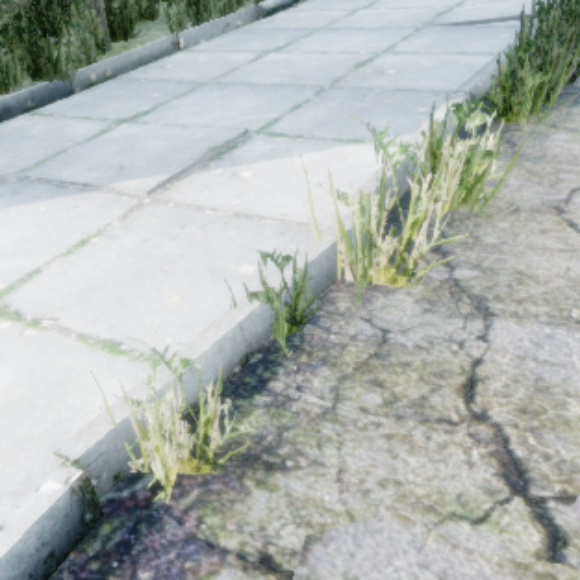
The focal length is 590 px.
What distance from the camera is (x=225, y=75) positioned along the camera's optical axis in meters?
4.89

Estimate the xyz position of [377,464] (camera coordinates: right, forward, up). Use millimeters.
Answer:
(198, 1390, -416)

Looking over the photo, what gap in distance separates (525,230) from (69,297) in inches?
67.0

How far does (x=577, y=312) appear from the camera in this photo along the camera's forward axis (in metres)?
1.89

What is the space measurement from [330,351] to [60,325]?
0.92 metres

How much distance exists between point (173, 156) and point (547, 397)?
2.34 metres

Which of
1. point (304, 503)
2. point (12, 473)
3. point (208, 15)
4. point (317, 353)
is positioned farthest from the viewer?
point (208, 15)

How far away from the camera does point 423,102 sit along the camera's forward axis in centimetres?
383

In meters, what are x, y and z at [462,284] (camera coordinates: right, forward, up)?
(0.55, 2.05, 0.00)

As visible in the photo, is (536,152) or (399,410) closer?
(399,410)

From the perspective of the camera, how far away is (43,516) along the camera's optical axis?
1.11 meters

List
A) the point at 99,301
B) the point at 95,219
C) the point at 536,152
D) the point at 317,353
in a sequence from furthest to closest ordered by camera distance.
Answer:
the point at 536,152 → the point at 95,219 → the point at 99,301 → the point at 317,353

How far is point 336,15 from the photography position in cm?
678

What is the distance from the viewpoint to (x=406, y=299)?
6.53 feet

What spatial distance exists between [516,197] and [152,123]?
2347 mm

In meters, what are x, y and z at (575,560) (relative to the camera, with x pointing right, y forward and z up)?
(0.55, 1.17, -0.53)

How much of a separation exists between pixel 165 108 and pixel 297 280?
277 centimetres

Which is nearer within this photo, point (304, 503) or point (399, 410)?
point (304, 503)

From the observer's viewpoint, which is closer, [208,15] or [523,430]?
[523,430]

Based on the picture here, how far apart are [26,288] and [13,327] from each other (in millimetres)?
266

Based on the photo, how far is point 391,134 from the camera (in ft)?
11.1

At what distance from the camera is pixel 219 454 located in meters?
1.42

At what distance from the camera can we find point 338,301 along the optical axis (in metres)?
2.00
